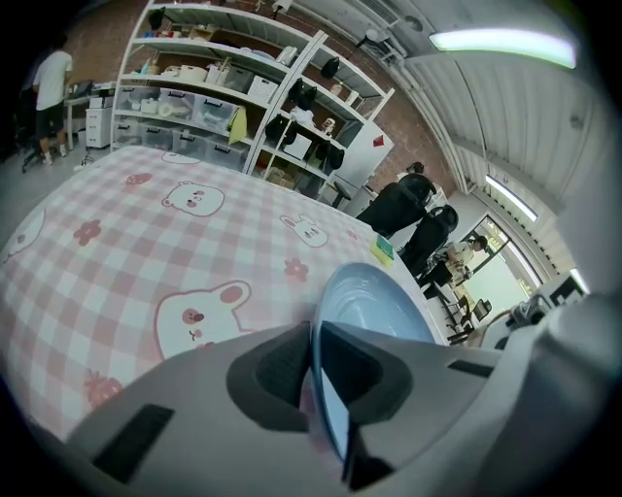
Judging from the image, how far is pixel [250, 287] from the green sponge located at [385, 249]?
325 millimeters.
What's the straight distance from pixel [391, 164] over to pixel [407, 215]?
2198 millimeters.
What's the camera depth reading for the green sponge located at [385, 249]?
343 millimeters.
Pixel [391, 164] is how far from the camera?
2358 millimeters.
